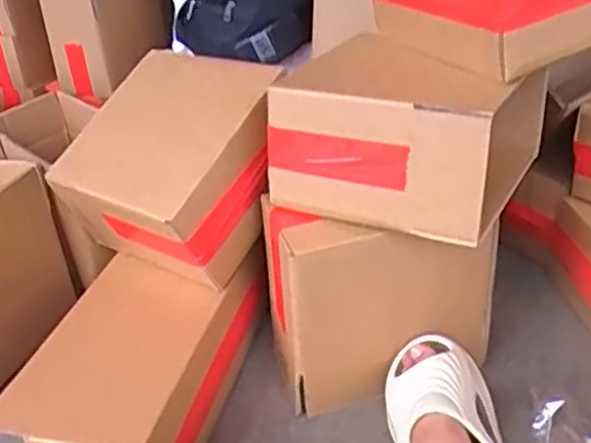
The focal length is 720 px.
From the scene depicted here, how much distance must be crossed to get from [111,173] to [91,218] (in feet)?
0.227

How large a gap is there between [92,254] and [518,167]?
60.2 centimetres

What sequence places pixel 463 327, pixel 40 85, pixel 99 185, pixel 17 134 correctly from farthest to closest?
pixel 40 85 → pixel 17 134 → pixel 99 185 → pixel 463 327

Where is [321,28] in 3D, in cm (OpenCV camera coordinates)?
(4.3, -32.3, 120.4)

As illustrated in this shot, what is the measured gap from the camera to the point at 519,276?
1081 mm

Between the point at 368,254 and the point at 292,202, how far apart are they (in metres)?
0.106

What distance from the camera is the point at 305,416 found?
89.6 centimetres

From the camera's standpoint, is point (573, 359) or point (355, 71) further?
point (573, 359)

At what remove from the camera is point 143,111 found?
954 mm

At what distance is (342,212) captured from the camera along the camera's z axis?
81.0 centimetres

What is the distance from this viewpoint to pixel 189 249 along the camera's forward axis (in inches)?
34.02

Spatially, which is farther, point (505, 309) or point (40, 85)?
point (40, 85)

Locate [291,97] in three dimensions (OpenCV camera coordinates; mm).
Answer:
(-4, -138, 805)

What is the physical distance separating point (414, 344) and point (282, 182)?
0.843 feet

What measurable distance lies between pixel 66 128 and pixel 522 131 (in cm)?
82.3

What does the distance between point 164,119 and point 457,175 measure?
1.395 ft

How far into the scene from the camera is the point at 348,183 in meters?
0.793

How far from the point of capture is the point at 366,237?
0.817 metres

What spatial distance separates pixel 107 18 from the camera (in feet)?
5.415

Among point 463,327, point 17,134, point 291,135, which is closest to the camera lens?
point 291,135

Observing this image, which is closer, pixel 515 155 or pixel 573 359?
pixel 515 155

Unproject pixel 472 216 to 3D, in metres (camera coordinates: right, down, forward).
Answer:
(0.179, -0.005, 0.734)

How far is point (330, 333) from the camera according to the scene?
86.1cm
